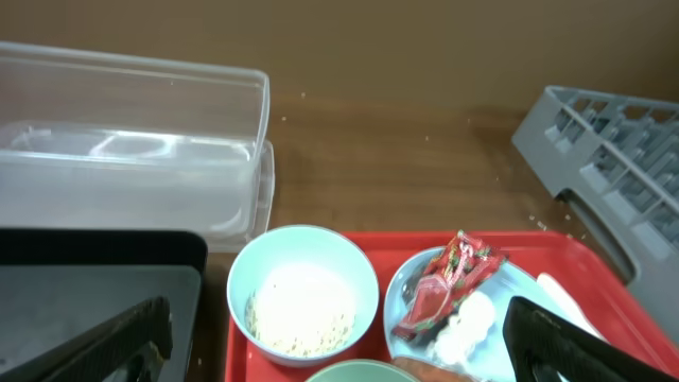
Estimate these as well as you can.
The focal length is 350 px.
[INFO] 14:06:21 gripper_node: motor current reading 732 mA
- What's the straight distance from the snack wrapper @ column 451, row 278 over to the spot at pixel column 341, row 216?
- 0.140 meters.
- Which of the snack wrapper @ column 451, row 278 and the spot at pixel column 190, row 170 is at the greater distance from the camera?
- The snack wrapper @ column 451, row 278.
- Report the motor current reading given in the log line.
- The motor current reading is 732 mA.
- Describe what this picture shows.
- A gripper's dark fingers reach toward a red tray holding bowls and a plate with a shiny wrapper, with a clear plastic container, a dark tray and a grey slotted crate around it on a wooden surface.
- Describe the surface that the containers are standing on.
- They are on a brown wooden surface.
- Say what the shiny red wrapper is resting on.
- a light blue plate
